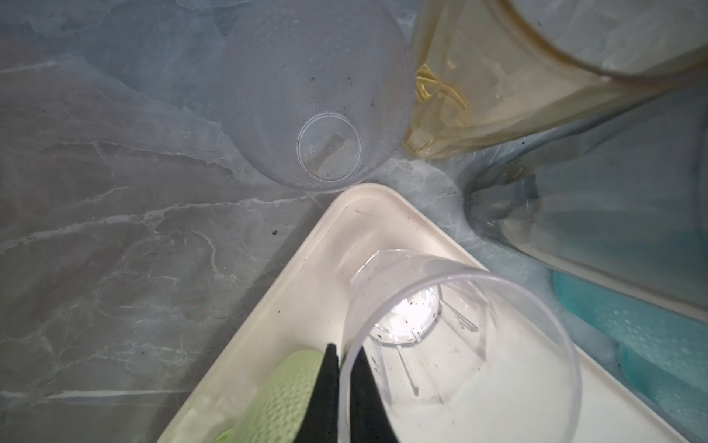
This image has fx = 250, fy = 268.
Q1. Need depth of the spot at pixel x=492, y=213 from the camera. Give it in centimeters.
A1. About 16.1 centimeters.

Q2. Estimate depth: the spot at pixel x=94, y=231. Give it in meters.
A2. Estimated at 0.194 meters.

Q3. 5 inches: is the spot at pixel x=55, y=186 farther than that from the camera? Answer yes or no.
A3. yes

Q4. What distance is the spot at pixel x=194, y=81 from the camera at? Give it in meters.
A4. I'd say 0.193 meters.

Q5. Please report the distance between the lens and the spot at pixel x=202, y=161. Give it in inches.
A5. It's roughly 7.6 inches from the lens.

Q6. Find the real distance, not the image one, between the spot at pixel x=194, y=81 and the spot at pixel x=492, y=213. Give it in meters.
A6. Close to 0.237 meters.

